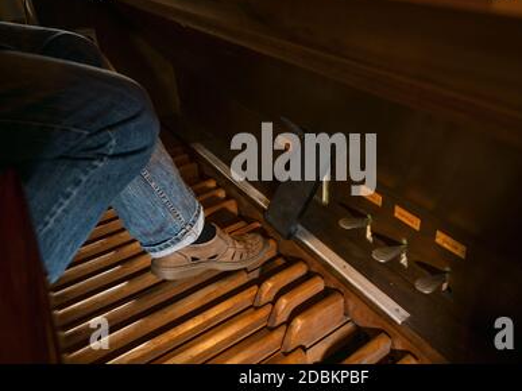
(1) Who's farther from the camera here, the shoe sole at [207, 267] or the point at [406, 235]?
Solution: shoe sole at [207, 267]
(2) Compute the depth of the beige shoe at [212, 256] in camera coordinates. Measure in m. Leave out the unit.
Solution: 1.32
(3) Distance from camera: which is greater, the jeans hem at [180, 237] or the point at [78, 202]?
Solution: jeans hem at [180, 237]
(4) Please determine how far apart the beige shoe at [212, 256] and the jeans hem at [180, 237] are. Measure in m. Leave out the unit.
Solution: 0.14
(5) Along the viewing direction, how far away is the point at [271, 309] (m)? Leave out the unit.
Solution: 1.27
